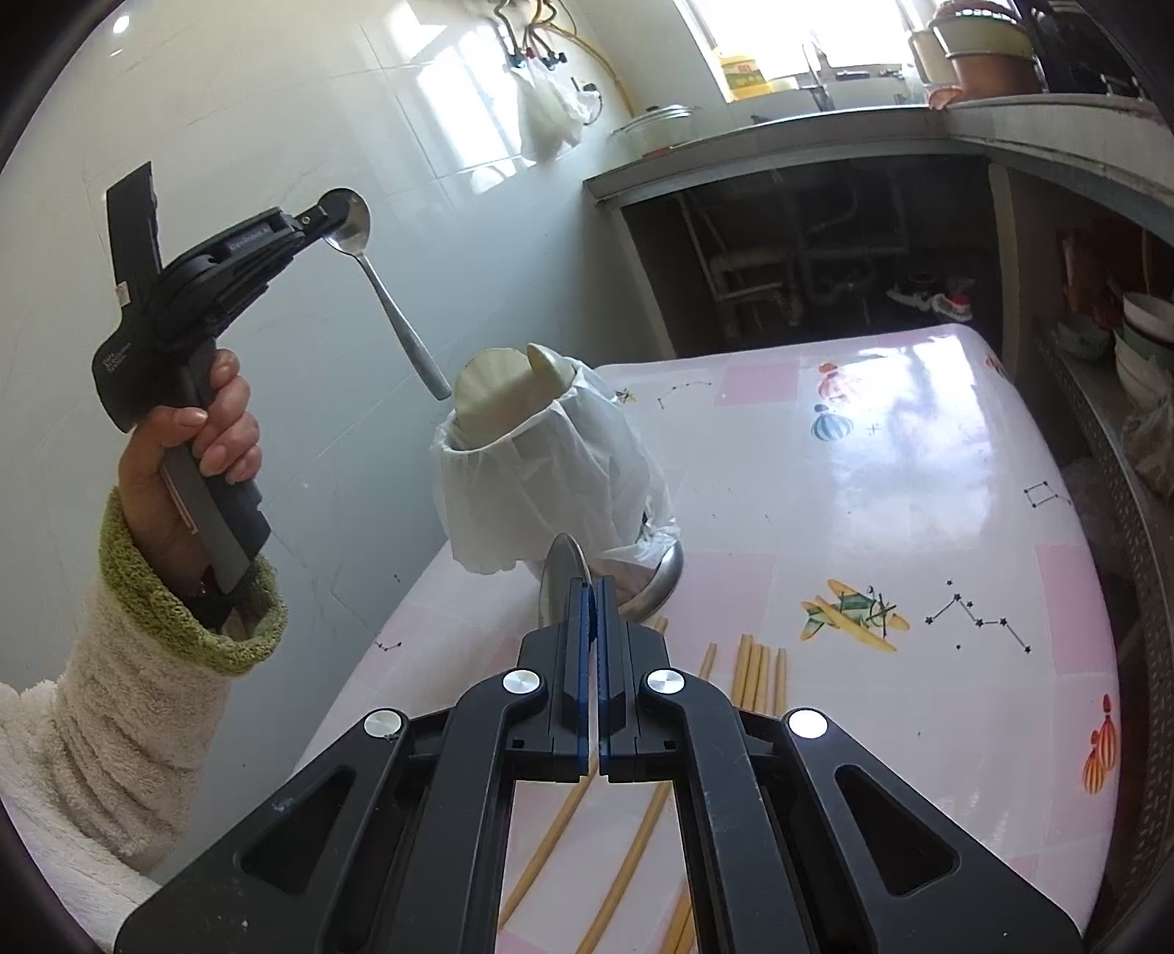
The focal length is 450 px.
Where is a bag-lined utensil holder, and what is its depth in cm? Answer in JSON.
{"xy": [544, 470], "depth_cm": 22.9}
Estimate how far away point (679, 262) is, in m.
1.357
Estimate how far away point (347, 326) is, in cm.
58.5
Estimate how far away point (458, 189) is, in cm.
71.9
